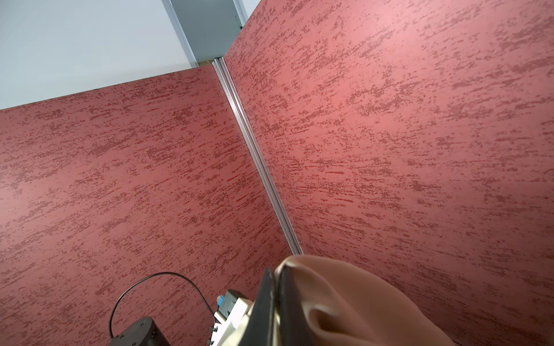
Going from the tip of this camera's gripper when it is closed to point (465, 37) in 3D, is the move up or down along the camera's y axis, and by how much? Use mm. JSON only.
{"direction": "up", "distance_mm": 222}

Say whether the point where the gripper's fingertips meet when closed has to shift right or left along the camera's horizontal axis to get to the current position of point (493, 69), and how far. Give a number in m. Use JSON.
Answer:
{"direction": "right", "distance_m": 0.302}

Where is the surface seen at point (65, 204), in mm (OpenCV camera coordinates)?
(-548, 90, 511)

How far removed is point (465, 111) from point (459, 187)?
0.434 feet

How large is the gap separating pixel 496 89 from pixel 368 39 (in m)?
0.201

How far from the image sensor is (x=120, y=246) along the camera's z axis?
573 mm

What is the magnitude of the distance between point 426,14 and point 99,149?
2.589 ft

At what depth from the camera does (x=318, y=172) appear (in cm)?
61.3

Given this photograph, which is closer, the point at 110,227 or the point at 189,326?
the point at 110,227

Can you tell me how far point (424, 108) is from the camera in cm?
34.0

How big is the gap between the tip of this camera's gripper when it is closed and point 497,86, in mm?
390

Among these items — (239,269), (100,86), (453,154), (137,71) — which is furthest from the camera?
(239,269)

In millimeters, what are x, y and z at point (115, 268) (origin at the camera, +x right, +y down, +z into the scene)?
(-460, 272, 565)

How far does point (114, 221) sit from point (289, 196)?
586 millimetres

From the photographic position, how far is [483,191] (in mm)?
330

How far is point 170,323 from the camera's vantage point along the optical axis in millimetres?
640

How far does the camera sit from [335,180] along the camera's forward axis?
22.63 inches

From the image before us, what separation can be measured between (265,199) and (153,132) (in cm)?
49.1

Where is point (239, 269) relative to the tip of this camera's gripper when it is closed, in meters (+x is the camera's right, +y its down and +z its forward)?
(-0.136, 0.332, 0.693)

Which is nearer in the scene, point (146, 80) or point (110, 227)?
point (110, 227)

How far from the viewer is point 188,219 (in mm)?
683

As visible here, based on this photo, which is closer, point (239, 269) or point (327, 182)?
point (327, 182)

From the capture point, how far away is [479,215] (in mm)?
350

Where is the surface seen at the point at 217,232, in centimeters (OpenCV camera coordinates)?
(-21.4, 22.9, 74.0)

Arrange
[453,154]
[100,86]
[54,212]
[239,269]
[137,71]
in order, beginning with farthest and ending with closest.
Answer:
[239,269] → [137,71] → [100,86] → [54,212] → [453,154]

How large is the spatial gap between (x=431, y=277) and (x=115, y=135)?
0.931 meters

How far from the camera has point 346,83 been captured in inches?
16.64
